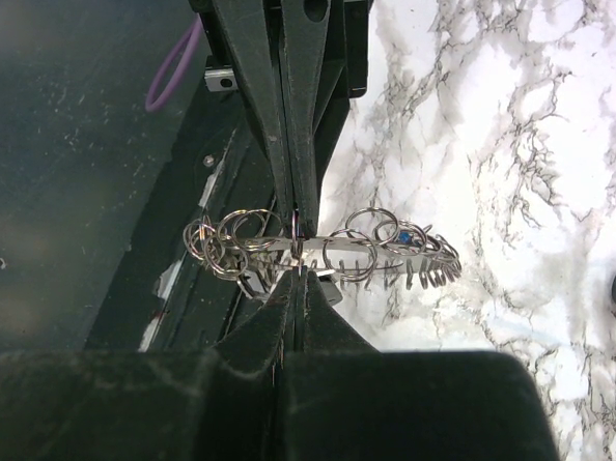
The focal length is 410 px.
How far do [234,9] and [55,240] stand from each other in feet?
1.26

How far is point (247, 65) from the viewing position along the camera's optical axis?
0.466ft

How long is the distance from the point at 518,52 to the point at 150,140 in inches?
15.81

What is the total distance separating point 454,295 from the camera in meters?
0.35

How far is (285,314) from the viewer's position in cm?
10.2

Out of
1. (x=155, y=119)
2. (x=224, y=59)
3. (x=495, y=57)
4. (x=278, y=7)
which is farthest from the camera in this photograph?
(x=155, y=119)

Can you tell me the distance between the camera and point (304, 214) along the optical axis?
0.15m

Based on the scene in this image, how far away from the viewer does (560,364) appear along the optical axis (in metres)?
0.33

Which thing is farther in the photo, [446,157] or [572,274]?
[446,157]

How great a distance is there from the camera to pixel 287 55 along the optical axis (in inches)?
5.50

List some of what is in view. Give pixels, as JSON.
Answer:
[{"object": "keyring", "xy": [341, 246]}]

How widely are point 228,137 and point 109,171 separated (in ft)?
0.44

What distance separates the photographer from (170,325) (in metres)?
0.38

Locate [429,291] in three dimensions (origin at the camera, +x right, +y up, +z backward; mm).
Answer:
(108, -54, -357)

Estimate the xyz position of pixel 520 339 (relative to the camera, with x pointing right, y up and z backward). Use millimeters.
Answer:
(177, -91, -335)

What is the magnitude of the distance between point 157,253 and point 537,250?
355mm

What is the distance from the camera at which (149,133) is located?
0.45 metres

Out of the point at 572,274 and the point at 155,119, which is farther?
the point at 155,119
